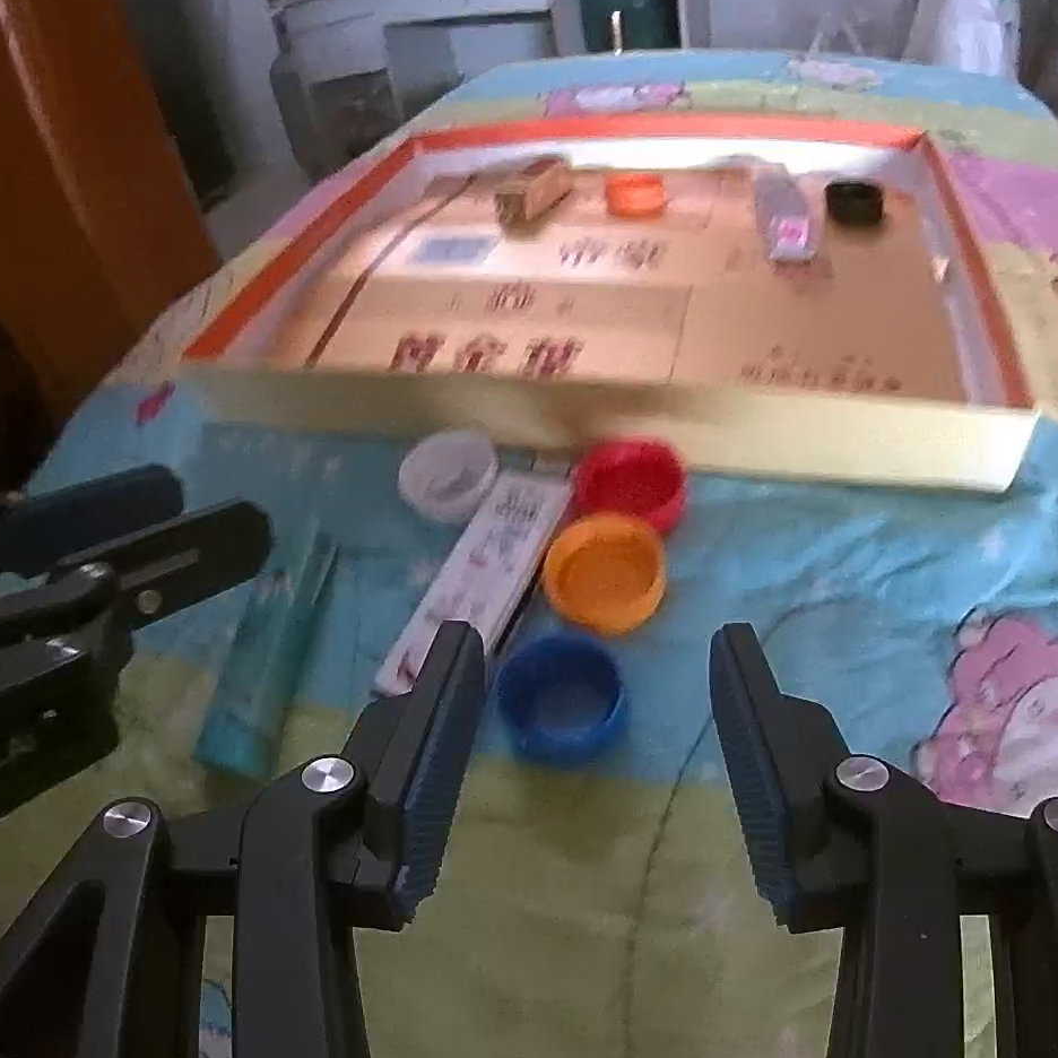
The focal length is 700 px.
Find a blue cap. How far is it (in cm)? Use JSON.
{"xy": [561, 699], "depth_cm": 15.6}
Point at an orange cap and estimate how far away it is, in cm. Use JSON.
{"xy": [605, 565], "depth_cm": 17.8}
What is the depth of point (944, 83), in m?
0.490
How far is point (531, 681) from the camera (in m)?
0.158
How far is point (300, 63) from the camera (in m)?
1.704
